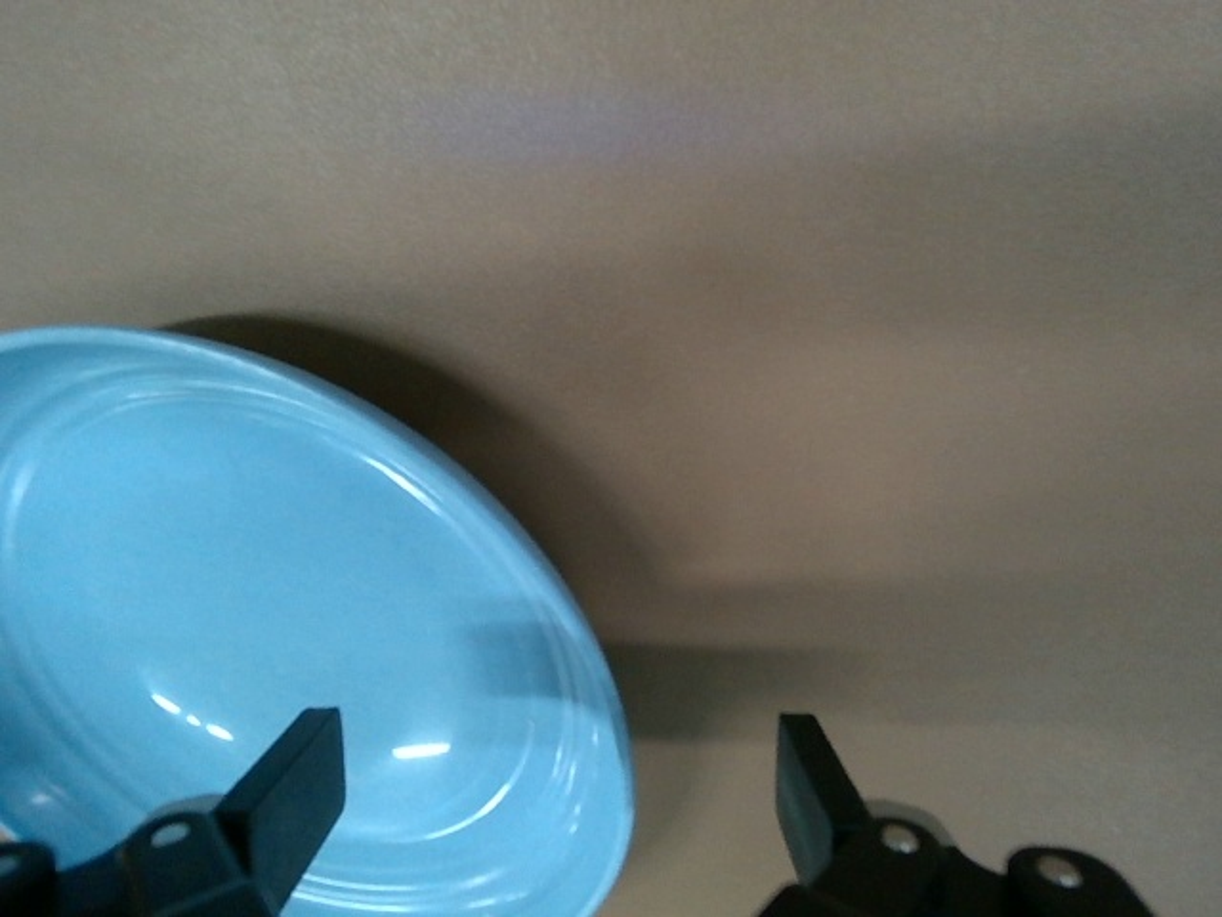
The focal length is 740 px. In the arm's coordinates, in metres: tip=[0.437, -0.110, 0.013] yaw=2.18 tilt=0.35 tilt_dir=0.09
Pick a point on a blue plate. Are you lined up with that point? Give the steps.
Blue plate: at (235, 549)
Spot straight below the gripper: (578, 693)
Gap right in the image ≈ -0.088 m
Gap up in the image ≈ 0.028 m
Image right, in the arm's axes = (cos(yaw), sin(yaw)) = (cos(2.18), sin(2.18)) = (-0.572, 0.820)
Image up, in the arm's axes = (-sin(yaw), cos(yaw)) = (-0.820, -0.572)
Move = gap right × image right + gap up × image up = -0.088 × (-0.572, 0.820) + 0.028 × (-0.820, -0.572) = (0.027, -0.088) m
Target = tip + move = (0.437, -0.110) + (0.027, -0.088) = (0.464, -0.198) m
Length of the move = √(0.027² + (-0.088)²) = 0.092 m
Lined up (within 0.02 m)? 0.092 ≥ 0.02, so no
